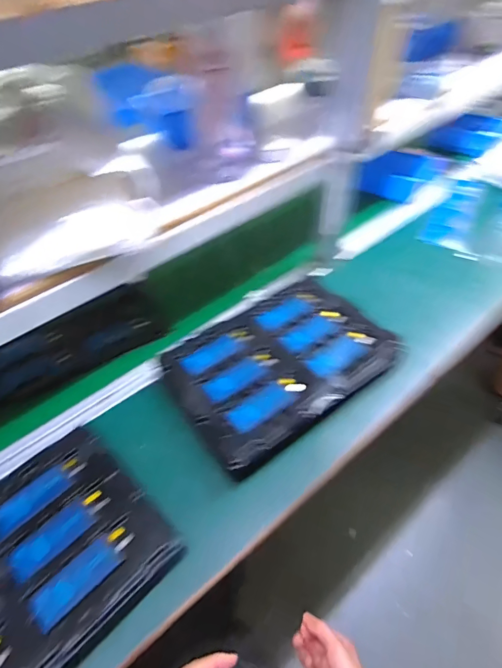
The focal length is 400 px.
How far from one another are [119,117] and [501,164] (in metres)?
0.94

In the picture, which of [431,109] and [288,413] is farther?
[431,109]

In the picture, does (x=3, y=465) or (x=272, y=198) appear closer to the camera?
(x=3, y=465)

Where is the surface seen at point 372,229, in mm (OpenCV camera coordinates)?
(272, -236, 892)

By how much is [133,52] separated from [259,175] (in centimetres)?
27.0

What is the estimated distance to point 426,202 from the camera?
3.140 feet

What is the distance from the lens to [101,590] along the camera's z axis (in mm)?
434

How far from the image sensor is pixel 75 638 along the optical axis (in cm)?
41.1

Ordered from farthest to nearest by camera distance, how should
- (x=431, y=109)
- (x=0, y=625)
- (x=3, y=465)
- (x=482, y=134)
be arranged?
(x=482, y=134), (x=431, y=109), (x=3, y=465), (x=0, y=625)

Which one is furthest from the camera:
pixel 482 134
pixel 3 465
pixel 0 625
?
pixel 482 134

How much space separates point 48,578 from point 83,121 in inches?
25.18

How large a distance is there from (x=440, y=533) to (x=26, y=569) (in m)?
1.22

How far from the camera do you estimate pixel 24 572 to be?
0.44m

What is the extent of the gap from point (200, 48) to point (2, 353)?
60.3cm

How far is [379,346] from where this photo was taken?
61.8 cm

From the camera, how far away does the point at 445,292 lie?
2.545ft

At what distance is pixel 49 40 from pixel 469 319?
0.83 metres

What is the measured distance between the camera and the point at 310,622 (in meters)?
0.52

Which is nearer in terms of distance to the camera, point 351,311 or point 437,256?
point 351,311

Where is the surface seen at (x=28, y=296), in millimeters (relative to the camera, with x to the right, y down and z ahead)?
(-272, -45, 484)

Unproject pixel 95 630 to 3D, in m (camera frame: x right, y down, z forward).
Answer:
(-0.164, 0.313, 0.418)

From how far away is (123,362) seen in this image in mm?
688

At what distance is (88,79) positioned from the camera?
606 millimetres
